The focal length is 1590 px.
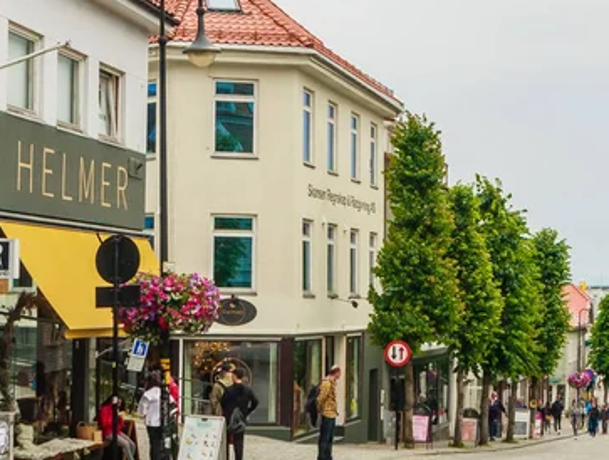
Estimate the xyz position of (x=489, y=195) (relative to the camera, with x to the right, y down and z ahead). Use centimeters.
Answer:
(692, -129, 6024)

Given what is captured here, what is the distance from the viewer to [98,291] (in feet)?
61.9

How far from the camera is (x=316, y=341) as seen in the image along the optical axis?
1699 inches

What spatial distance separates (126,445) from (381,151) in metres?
27.8

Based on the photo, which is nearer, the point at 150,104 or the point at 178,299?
the point at 178,299

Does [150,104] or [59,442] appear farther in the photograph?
[150,104]

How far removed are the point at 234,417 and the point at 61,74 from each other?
19.9ft

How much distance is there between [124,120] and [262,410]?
48.0 feet

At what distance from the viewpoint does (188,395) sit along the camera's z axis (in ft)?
129

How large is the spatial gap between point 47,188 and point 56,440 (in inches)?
145

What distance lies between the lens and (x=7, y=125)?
21696mm

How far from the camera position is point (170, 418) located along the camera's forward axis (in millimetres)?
21984

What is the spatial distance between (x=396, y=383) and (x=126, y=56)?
23.6 meters

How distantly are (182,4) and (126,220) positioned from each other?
1540 centimetres

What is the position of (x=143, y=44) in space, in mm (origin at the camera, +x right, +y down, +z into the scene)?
(-2852, -3286, 28123)

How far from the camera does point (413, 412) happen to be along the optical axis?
48037 millimetres

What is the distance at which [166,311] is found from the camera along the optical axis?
22.9 meters

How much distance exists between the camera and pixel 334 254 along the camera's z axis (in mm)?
44832

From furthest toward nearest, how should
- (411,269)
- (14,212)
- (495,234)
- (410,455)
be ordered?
(495,234) > (411,269) > (410,455) > (14,212)

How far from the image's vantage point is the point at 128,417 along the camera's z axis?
2534 cm

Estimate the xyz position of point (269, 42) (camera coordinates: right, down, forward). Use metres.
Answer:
(-0.88, -4.70, 40.02)

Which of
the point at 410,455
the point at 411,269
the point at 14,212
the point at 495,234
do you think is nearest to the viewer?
the point at 14,212

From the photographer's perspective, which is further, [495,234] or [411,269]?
[495,234]
